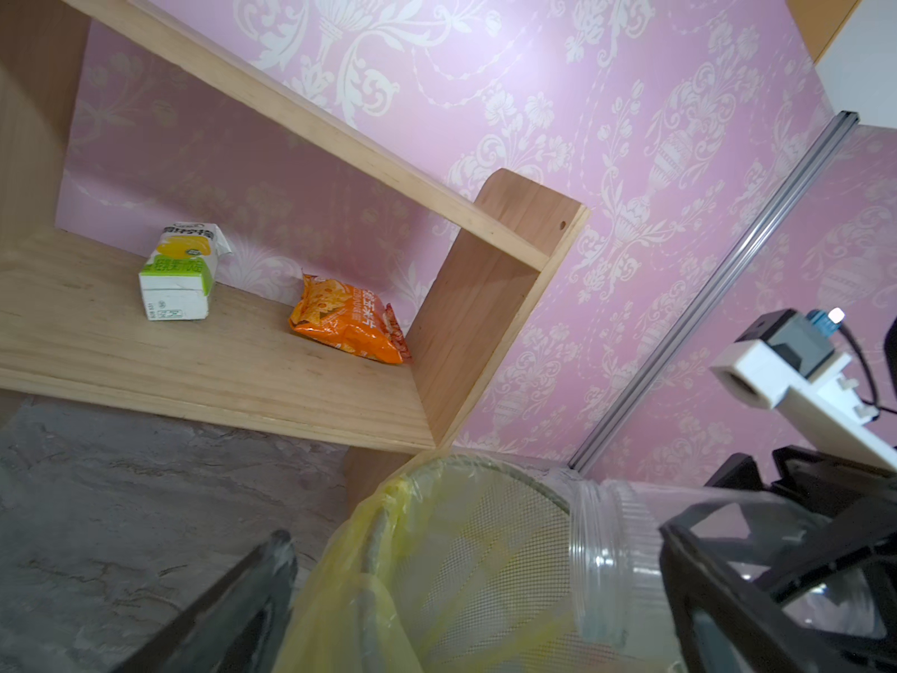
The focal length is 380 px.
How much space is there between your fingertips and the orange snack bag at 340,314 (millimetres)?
376 mm
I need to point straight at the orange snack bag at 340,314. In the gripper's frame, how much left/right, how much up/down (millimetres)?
159 mm left; 90 mm down
